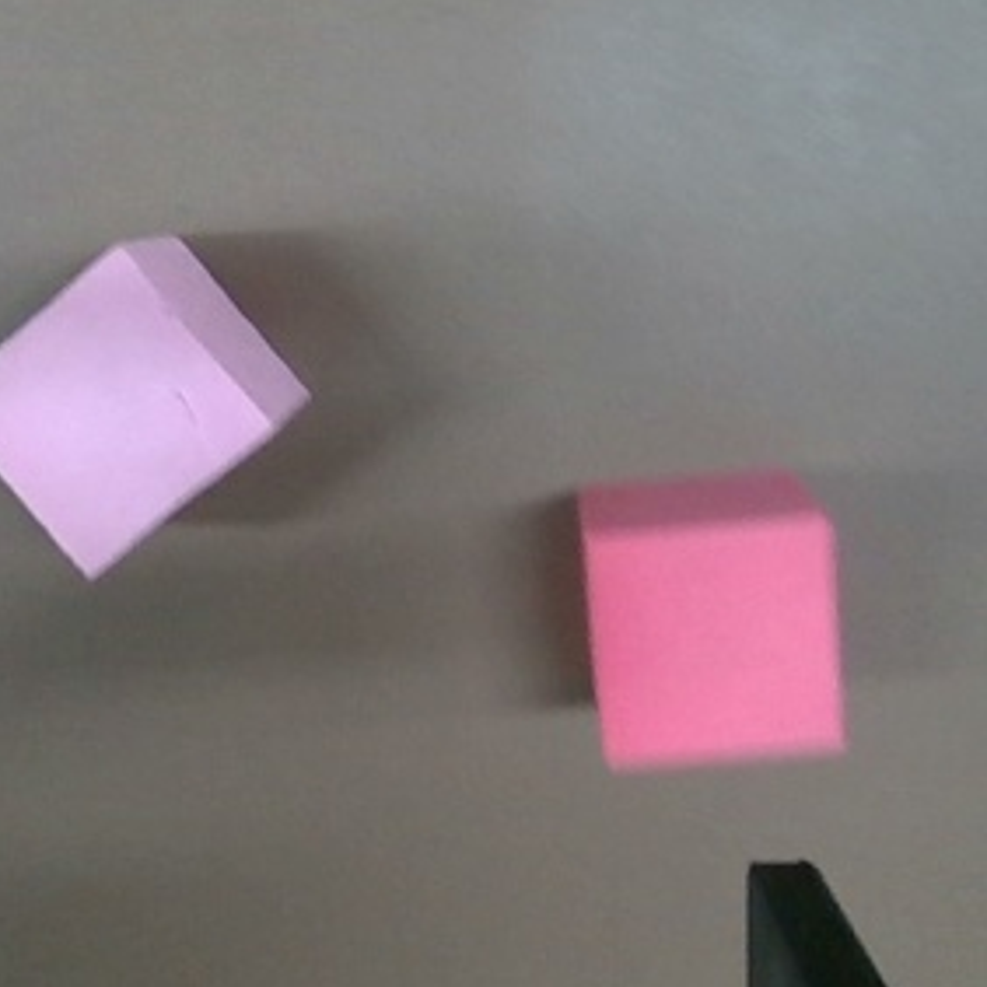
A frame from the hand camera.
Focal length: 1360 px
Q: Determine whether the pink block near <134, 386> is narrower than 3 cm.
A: no
